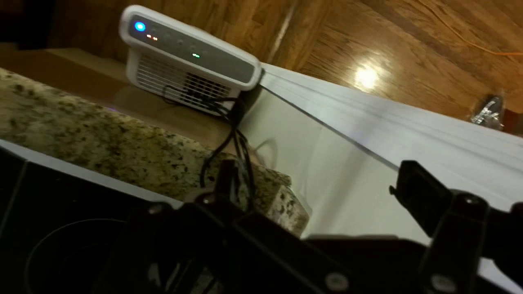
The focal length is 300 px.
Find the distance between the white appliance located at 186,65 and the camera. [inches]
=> I'd say 35.5 inches.
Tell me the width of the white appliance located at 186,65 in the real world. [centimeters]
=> roughly 24.5 centimeters
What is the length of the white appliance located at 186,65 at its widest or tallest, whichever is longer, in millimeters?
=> 382 millimeters.
